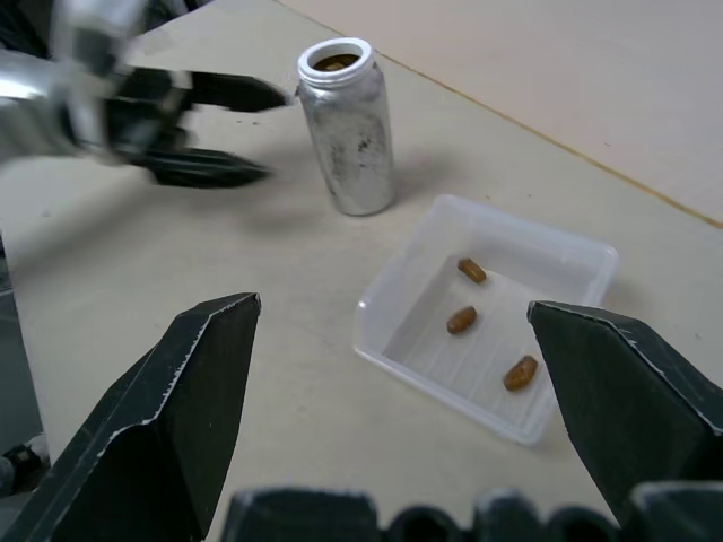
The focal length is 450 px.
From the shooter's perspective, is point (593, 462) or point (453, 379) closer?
point (593, 462)

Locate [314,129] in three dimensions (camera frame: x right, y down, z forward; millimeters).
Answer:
(-26, -95, 297)

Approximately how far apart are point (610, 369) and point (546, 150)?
301mm

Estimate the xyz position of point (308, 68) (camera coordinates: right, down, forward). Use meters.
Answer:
(-0.027, -0.126, 0.275)

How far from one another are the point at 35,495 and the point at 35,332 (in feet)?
1.081

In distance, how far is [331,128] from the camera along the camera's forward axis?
285 mm

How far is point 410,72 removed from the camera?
1.417 ft

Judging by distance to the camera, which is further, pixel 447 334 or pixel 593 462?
pixel 447 334

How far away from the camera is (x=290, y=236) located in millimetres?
335

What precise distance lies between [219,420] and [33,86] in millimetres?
295

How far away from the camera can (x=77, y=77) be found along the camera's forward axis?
260 millimetres

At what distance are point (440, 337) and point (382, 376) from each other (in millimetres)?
41

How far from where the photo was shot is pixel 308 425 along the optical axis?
244mm

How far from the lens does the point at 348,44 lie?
0.925 feet

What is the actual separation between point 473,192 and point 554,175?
58 mm

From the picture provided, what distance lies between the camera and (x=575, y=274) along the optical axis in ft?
0.851

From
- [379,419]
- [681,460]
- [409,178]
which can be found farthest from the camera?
[409,178]

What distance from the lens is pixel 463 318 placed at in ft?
0.851

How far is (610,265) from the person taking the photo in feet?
0.784

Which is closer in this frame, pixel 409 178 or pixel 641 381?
pixel 641 381

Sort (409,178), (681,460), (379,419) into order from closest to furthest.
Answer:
(681,460) < (379,419) < (409,178)

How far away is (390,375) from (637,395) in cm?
19.1

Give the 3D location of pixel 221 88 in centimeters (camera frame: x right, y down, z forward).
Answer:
(-9.0, -12.5, 30.4)
